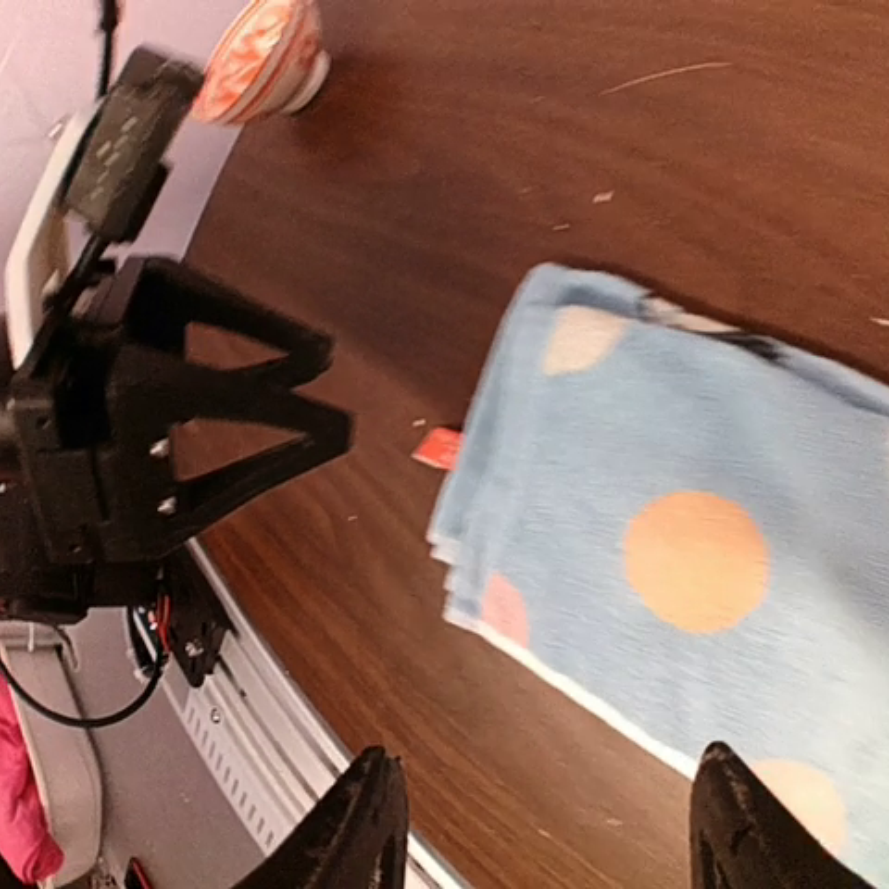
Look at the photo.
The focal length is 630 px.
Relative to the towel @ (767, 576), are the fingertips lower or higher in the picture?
lower
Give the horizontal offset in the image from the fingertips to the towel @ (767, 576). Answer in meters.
0.066 metres right
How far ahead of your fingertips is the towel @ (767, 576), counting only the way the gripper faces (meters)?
0.080 metres
